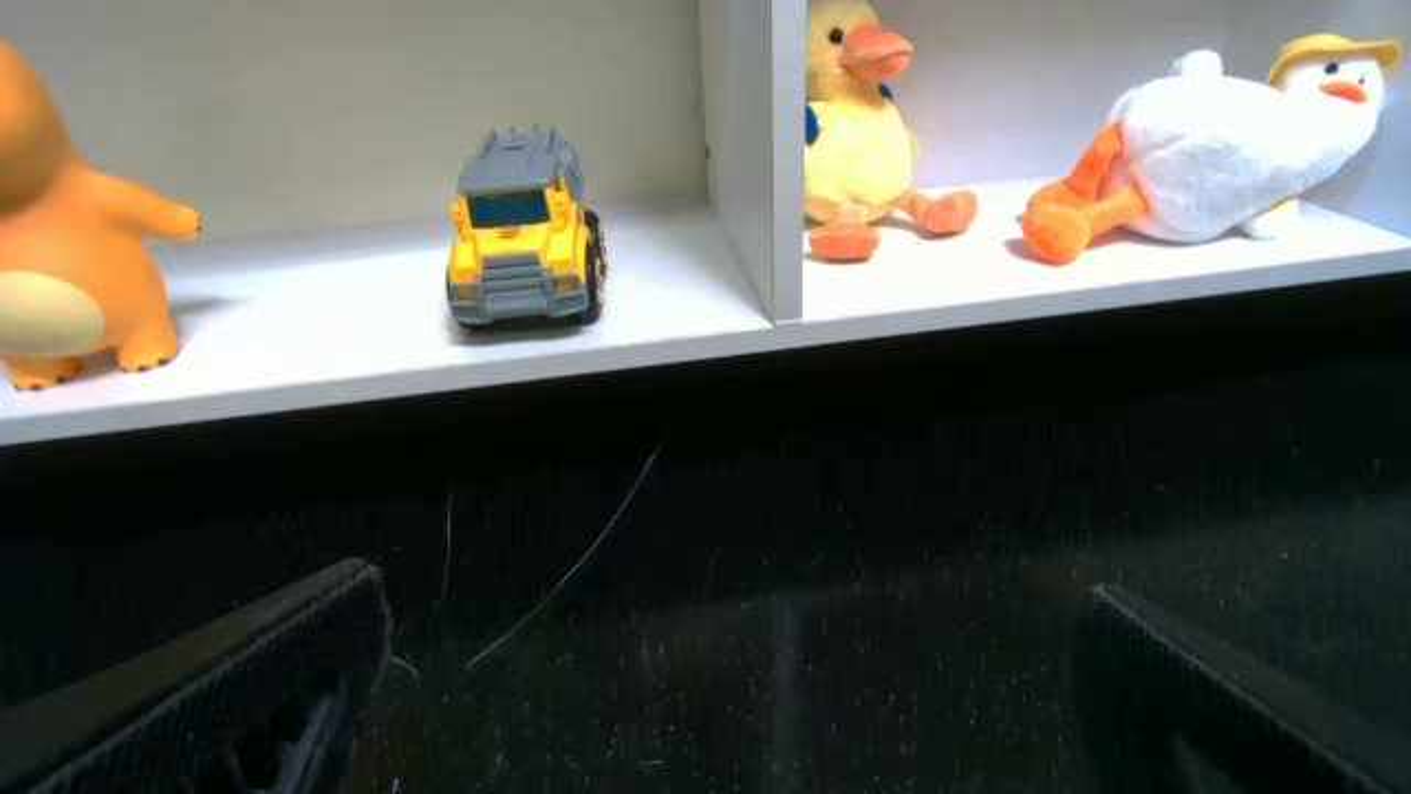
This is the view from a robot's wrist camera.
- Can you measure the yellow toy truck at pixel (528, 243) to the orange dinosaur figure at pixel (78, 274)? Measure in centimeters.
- ~17.1 centimeters
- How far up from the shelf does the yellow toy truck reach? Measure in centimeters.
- ~6.5 centimeters
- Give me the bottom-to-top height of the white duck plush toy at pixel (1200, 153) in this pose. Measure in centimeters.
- ~7.1 centimeters
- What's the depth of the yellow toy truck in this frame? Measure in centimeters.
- ~29.3 centimeters
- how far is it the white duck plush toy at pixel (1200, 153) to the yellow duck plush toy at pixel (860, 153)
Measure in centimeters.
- ~14.7 centimeters
